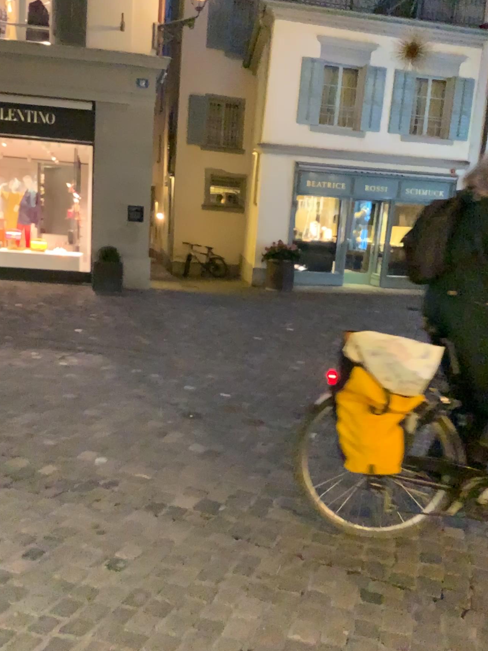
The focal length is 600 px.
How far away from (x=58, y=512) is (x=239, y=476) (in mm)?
952

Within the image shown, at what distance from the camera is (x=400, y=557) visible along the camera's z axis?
2.48m

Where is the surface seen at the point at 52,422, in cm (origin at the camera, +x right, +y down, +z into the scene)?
(-118, 60, 371)

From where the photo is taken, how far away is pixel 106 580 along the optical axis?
2.17 meters

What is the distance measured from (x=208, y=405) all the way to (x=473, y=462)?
208 cm

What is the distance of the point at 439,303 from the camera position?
2.35 metres

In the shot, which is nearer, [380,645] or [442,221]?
[380,645]

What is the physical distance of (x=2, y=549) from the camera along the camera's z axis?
2323 millimetres

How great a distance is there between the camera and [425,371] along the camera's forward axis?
2.03 metres

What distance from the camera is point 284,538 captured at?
8.50 ft

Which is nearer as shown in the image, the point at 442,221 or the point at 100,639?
the point at 100,639

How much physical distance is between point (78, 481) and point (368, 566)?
1.44m

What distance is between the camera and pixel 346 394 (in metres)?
2.30

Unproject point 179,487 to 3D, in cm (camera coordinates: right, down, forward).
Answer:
(-32, 80, 299)

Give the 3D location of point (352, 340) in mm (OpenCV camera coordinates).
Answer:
(398, 55, 2229)

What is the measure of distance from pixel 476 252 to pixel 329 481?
126 centimetres

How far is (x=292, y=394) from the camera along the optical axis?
466 cm

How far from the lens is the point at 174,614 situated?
2018mm

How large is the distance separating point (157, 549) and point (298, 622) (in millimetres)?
661

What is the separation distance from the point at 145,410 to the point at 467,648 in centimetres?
254
